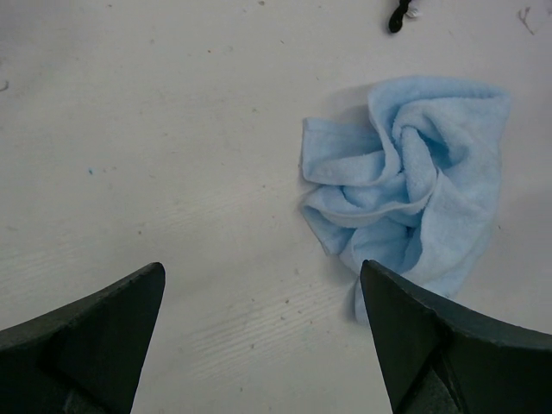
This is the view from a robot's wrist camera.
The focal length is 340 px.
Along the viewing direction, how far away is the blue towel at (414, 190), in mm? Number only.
296
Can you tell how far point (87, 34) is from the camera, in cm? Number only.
29.0
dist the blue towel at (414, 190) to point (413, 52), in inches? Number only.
9.0
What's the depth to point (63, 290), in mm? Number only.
254
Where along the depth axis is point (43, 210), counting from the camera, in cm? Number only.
25.8
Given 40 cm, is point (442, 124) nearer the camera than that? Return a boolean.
true
